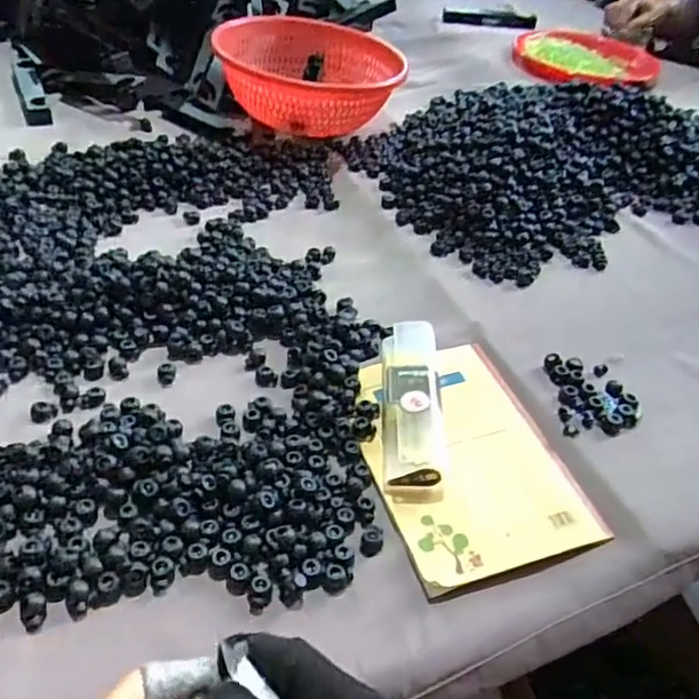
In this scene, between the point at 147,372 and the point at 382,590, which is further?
the point at 147,372

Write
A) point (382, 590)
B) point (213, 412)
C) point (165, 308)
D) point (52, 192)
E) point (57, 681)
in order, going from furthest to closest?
point (52, 192), point (165, 308), point (213, 412), point (382, 590), point (57, 681)

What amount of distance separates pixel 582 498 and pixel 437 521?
11.1cm

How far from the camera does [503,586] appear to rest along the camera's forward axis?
1.447 ft

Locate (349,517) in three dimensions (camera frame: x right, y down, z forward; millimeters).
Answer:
(0, 118, 462)

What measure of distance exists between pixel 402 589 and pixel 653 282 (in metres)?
0.465

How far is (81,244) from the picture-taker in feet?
2.263

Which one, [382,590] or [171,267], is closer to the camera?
[382,590]

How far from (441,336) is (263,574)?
307mm

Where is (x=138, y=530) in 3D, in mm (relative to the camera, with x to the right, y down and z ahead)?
(-139, 119, 431)

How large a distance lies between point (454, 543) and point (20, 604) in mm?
278

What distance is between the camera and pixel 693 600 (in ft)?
3.993

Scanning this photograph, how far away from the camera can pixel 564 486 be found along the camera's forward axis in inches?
19.45

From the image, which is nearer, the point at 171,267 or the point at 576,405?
the point at 576,405

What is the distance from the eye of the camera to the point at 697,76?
50.99 inches

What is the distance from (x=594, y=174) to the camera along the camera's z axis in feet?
2.832

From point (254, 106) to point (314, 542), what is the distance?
2.110 feet

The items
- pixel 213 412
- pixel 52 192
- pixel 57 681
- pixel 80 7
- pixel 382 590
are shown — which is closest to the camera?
pixel 57 681

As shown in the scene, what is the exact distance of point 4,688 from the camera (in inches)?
14.29

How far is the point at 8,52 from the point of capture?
113.4 centimetres

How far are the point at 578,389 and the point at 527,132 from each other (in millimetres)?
400

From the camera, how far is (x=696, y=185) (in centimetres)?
88.3

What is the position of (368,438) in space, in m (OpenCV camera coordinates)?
(0.015, 0.071, 0.522)
